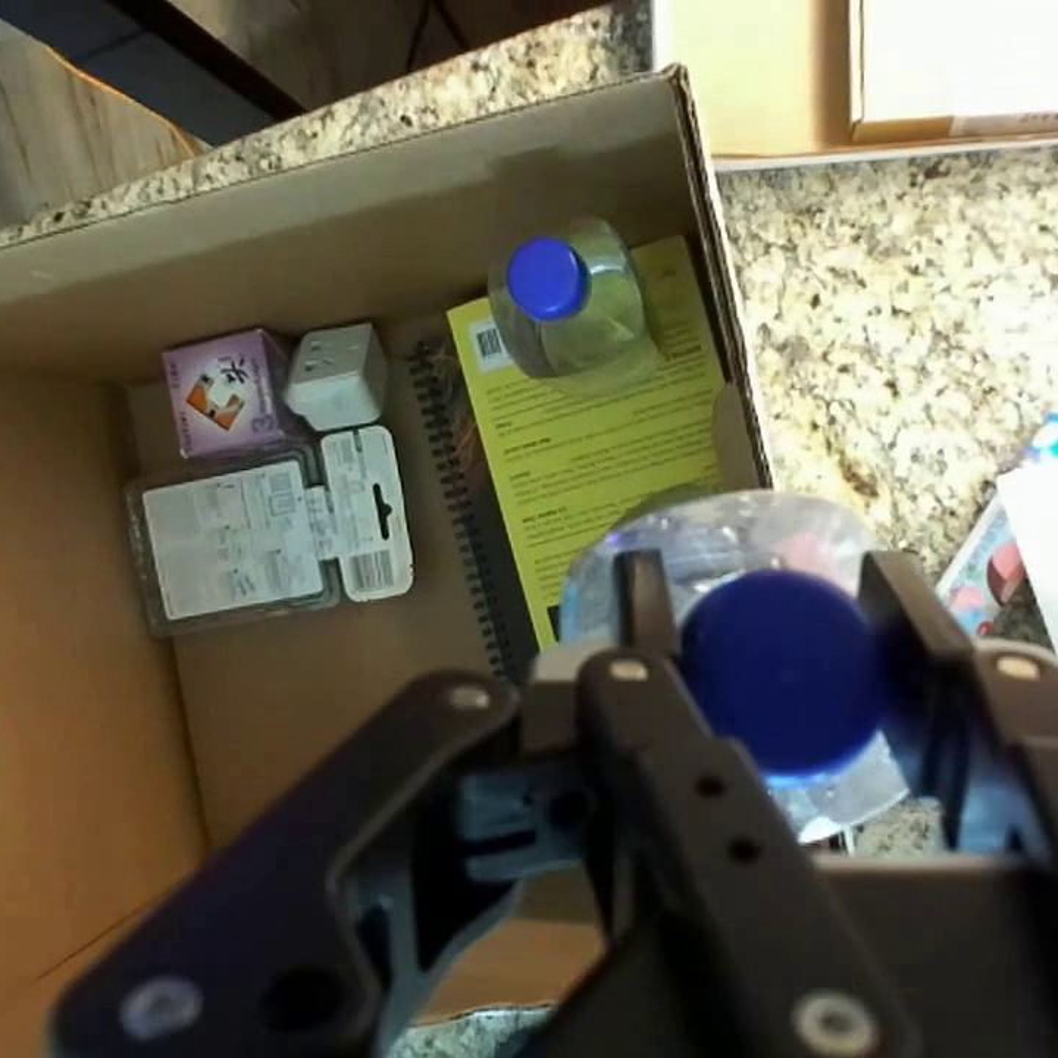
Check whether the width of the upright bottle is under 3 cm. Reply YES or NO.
NO

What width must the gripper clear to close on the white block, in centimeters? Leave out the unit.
5.8

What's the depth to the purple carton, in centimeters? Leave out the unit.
59.5

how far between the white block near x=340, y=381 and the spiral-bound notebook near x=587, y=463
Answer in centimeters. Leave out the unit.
14.3

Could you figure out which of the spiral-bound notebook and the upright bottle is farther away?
spiral-bound notebook

